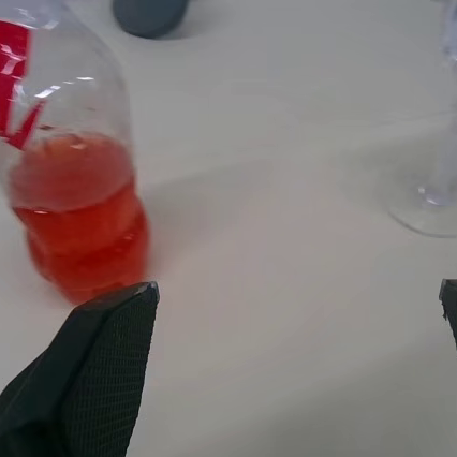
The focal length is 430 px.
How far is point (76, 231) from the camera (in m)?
0.202
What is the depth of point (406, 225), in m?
0.316
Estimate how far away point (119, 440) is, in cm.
7.6
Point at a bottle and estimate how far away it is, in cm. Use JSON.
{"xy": [44, 101], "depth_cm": 16.3}
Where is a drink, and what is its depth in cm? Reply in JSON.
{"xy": [75, 201], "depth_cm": 19.0}
